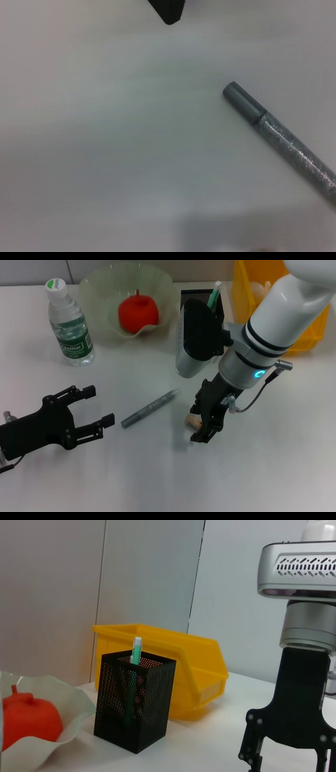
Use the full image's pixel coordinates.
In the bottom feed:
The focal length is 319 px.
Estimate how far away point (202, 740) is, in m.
0.456
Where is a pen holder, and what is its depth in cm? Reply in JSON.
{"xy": [134, 706], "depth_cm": 38.6}
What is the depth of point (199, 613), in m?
0.940
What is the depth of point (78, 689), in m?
0.419
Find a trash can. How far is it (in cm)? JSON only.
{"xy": [181, 672], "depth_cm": 48.9}
